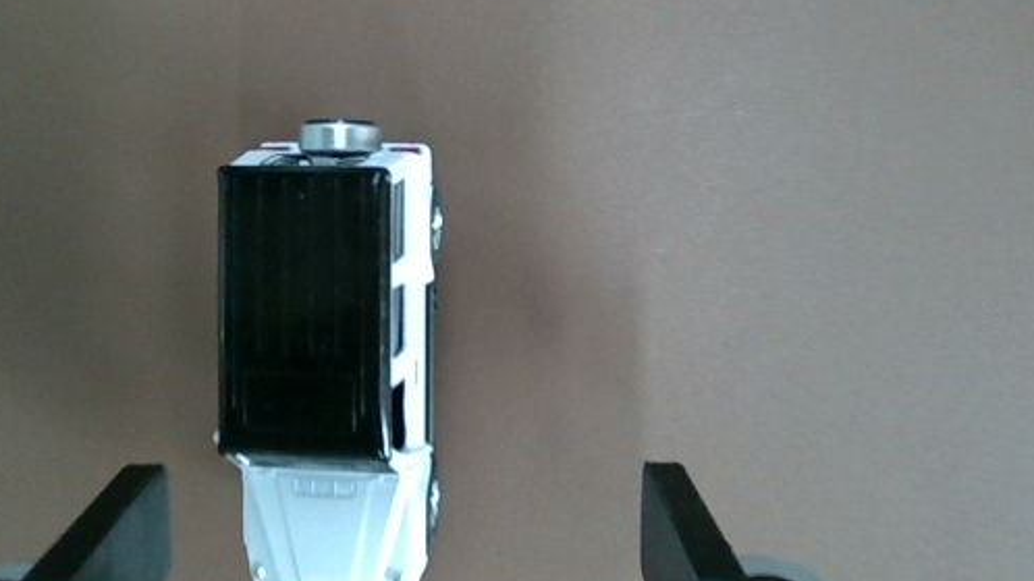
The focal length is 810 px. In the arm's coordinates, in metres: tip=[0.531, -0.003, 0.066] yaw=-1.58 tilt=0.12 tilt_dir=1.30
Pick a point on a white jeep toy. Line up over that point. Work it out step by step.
White jeep toy: at (324, 374)
Going straight down, the gripper lands at: (451, 372)
Offset right in the image ≈ -0.024 m
Offset up in the image ≈ 0.014 m
Image right, in the arm's axes = (cos(yaw), sin(yaw)) = (cos(-1.58), sin(-1.58)) = (-0.009, -1.000)
Image up, in the arm's axes = (-sin(yaw), cos(yaw)) = (1.000, -0.009)
Move = offset right × image right + offset up × image up = -0.024 × (-0.009, -1.000) + 0.014 × (1.000, -0.009) = (0.014, 0.024) m
New position = tip + move = (0.531, -0.003) + (0.014, 0.024) = (0.545, 0.021) m
Length of the move = √(0.014² + 0.024²) = 0.028 m
Lined up already (within 0.02 m)? 0.028 ≥ 0.02, so no
